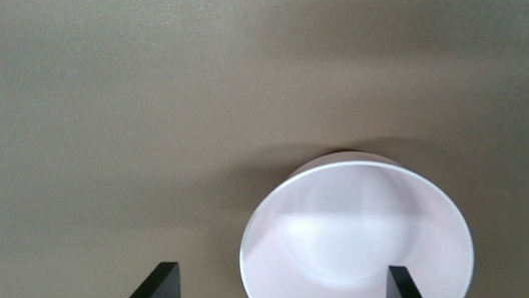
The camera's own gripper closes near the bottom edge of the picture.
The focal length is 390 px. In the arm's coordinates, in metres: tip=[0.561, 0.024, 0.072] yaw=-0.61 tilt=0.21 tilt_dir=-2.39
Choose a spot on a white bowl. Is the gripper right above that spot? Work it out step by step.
White bowl: pixel (352, 215)
Spot straight below the gripper: (295, 217)
Gap right in the picture ≈ 0.033 m
Gap up in the picture ≈ 0.001 m
Picture right, in the arm's axes = (cos(yaw), sin(yaw)) = (cos(-0.61), sin(-0.61)) = (0.820, -0.573)
Picture up, in the arm's axes = (-sin(yaw), cos(yaw)) = (0.573, 0.820)
Move = gap right · picture right + gap up · picture up = 0.033 · (0.820, -0.573) + 0.001 · (0.573, 0.820) = (0.028, -0.018) m
Target = tip + move = (0.561, 0.024) + (0.028, -0.018) = (0.589, 0.006) m
Distance to move = √(0.028² + (-0.018)²) = 0.033 m
Lined up (within 0.02 m)? 0.033 ≥ 0.02, so no
